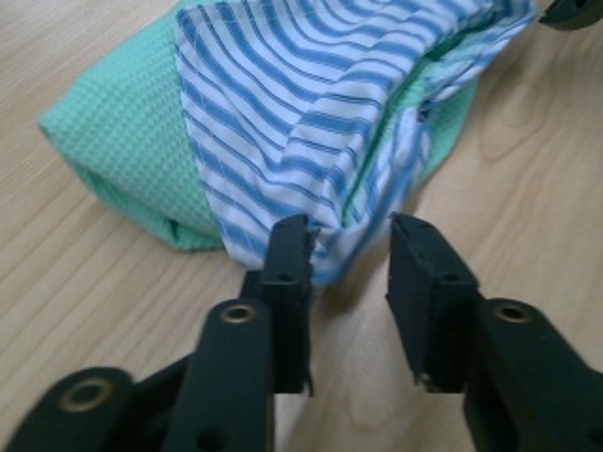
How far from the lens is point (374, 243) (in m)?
0.129

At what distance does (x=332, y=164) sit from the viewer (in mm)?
111

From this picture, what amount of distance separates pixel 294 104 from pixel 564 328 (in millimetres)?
108

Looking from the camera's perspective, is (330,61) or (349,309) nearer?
(349,309)

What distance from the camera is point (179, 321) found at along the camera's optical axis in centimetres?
12.7

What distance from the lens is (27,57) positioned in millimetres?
190

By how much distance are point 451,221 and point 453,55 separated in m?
0.058

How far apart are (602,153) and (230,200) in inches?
5.05

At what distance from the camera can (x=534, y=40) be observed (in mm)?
168

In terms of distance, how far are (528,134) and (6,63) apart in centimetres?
22.7

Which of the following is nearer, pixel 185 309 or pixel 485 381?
pixel 485 381

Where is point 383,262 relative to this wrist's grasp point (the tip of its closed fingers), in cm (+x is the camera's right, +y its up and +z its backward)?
(1.5, -0.4, -1.6)

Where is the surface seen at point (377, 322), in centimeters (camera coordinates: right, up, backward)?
(2.3, -2.9, -12.1)

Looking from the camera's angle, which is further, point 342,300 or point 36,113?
point 36,113

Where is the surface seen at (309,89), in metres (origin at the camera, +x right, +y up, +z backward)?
(0.003, 0.047, -0.142)

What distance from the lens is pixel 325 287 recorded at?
0.412 feet

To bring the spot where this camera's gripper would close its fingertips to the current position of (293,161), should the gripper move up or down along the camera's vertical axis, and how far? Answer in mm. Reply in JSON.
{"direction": "up", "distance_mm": 26}

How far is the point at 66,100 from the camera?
119 millimetres

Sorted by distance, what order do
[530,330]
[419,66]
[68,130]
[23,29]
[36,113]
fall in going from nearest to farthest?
[530,330], [68,130], [419,66], [36,113], [23,29]

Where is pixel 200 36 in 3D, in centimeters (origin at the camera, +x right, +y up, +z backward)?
(-3.3, 6.1, -13.3)

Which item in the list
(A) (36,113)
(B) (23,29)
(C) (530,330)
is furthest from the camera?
(B) (23,29)

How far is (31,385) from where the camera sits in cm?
12.2

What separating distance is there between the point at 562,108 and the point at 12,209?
0.208 metres

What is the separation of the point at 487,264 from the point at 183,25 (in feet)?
0.397

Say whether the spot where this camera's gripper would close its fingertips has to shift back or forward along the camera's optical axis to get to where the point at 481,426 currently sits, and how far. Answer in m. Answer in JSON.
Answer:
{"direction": "back", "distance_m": 0.046}

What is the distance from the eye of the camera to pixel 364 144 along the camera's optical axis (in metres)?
0.122

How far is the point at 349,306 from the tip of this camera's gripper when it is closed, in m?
0.020
